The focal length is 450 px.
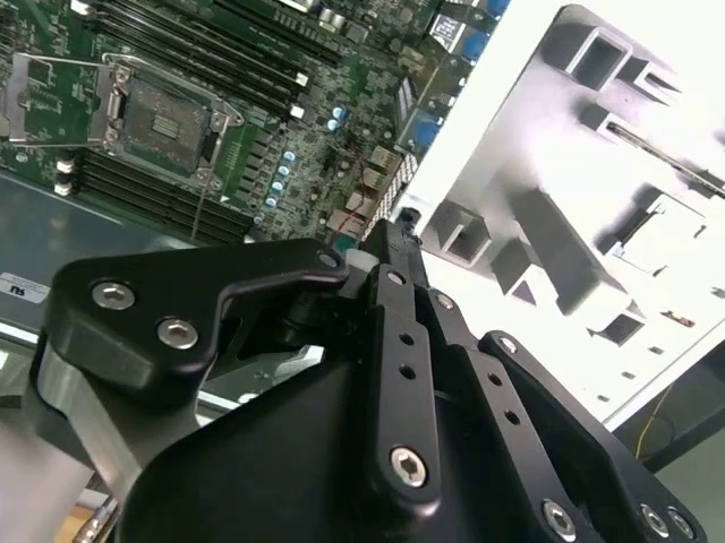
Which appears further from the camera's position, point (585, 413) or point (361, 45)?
point (361, 45)

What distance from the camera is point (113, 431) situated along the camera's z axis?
6.5cm

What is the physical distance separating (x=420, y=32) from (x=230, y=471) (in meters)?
0.302

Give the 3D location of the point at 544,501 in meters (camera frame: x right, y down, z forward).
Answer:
(0.027, 0.035, 0.066)

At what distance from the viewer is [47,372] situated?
0.074 m

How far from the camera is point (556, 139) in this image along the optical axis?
0.340m

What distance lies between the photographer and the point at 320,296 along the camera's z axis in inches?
4.22

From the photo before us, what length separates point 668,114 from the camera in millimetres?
326

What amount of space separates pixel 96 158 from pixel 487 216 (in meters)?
0.316

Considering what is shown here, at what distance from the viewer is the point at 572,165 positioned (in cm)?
35.0

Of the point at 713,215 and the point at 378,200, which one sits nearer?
the point at 378,200

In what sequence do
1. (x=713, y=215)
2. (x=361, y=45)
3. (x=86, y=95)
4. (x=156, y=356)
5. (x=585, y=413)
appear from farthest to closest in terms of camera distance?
(x=713, y=215) > (x=86, y=95) > (x=361, y=45) > (x=585, y=413) > (x=156, y=356)

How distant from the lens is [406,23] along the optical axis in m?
0.290

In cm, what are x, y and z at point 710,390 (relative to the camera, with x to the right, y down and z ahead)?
(123.9, 43.1, 156.9)

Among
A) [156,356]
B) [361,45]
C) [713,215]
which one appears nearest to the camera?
[156,356]

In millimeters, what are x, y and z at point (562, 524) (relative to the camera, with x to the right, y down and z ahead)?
(29, 37, 64)

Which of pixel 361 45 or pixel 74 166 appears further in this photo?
pixel 74 166

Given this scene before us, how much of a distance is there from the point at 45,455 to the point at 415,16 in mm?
461

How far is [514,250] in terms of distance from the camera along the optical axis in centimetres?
38.1

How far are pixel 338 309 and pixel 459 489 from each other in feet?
0.169

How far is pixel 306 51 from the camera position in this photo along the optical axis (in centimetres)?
30.0

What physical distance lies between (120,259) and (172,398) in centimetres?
2.8

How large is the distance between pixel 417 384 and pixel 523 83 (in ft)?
0.999
